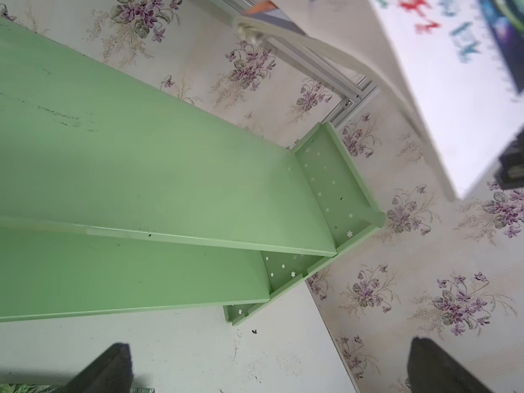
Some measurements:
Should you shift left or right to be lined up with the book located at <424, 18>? right
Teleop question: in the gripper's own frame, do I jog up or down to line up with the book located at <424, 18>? up
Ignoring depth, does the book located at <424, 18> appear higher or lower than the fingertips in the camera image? higher
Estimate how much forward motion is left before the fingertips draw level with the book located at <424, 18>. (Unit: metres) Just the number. 0.09
